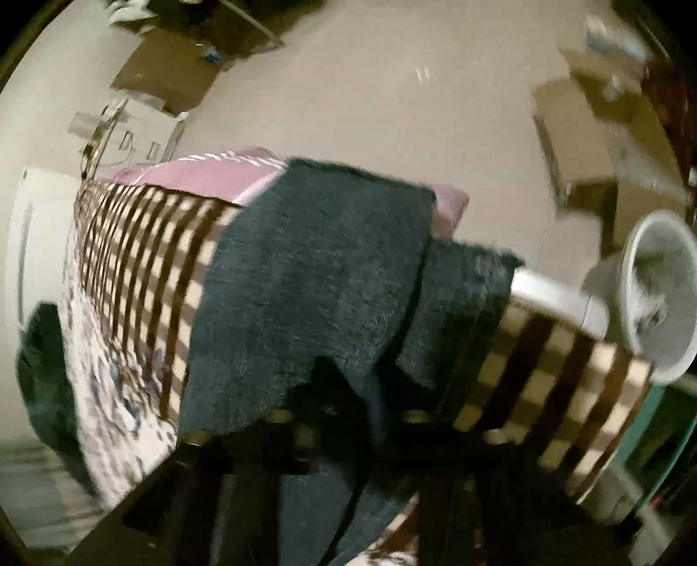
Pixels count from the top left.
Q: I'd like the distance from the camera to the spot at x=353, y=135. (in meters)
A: 0.719 metres
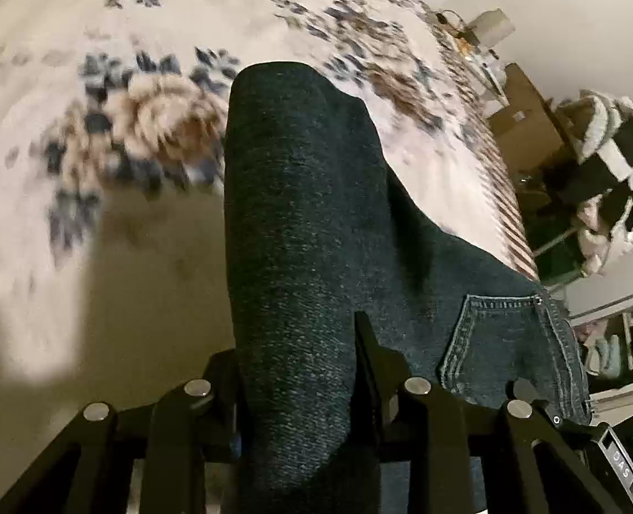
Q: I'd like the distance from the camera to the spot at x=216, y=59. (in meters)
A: 0.253 metres
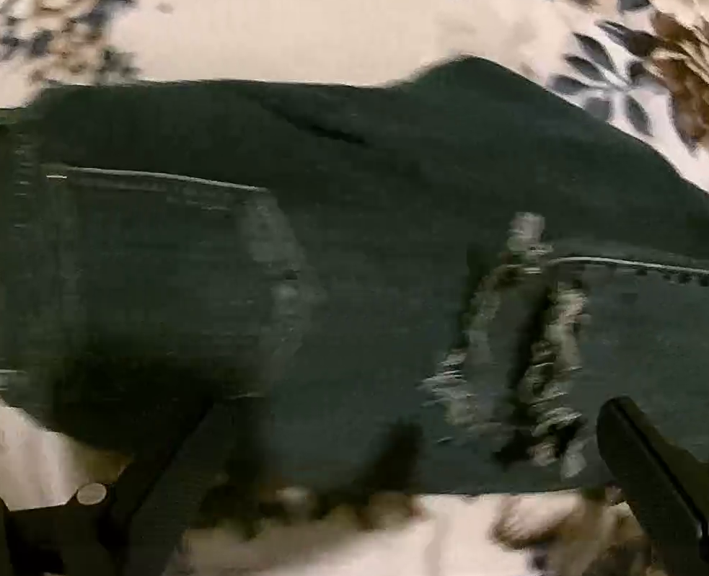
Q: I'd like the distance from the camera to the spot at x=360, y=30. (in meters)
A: 0.200 metres
